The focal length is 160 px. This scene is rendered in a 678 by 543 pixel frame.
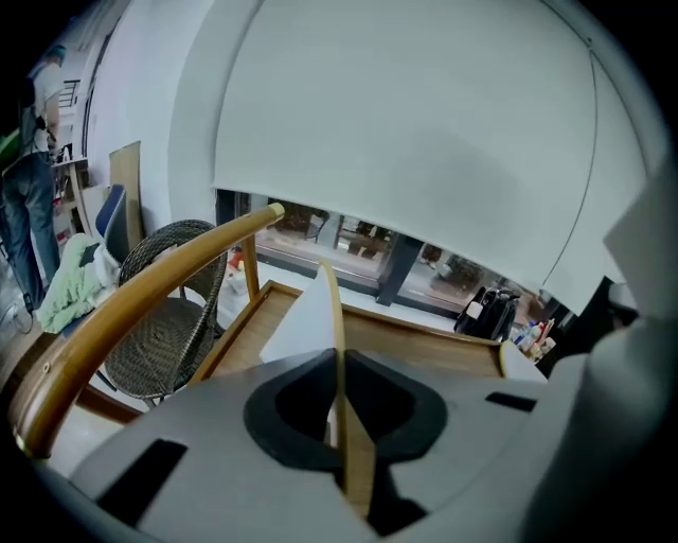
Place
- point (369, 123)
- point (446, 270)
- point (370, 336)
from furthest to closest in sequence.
point (446, 270) > point (369, 123) > point (370, 336)

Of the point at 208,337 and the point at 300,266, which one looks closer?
the point at 208,337

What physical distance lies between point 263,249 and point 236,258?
151mm

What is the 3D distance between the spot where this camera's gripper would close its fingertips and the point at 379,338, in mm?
160

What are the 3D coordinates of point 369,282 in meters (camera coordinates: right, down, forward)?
(0.160, 0.059, 0.818)

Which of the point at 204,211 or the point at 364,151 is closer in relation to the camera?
the point at 364,151

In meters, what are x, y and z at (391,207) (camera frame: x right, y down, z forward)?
(0.179, -0.216, 0.504)

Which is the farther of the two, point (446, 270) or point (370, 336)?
point (446, 270)

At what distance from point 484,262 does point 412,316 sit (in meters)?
0.412

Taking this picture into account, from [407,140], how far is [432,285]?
0.882 metres

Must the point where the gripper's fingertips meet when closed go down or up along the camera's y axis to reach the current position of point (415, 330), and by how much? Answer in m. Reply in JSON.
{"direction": "down", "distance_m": 0.055}

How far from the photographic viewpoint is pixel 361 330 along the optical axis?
0.828 ft

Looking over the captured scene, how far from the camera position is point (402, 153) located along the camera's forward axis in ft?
1.365

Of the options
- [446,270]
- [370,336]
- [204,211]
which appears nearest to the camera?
[370,336]

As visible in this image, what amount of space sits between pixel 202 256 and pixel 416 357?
31.8 centimetres

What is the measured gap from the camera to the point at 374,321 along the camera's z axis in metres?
0.269

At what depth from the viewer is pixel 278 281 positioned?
0.727m

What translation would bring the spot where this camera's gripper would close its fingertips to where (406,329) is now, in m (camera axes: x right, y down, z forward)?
(0.116, 0.052, 0.159)

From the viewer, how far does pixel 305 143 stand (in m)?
0.446

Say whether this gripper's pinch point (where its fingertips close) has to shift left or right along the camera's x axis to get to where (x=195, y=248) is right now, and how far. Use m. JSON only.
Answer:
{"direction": "left", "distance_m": 0.138}

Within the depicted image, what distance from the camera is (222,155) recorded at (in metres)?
0.490

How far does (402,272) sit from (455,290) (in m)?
0.602

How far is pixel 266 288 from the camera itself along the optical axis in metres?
0.260

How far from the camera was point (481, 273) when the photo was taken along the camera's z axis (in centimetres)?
84.0

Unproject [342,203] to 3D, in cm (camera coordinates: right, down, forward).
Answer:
(1.6, -23.5, 52.6)

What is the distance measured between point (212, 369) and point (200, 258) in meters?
0.132

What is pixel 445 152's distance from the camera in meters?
0.383
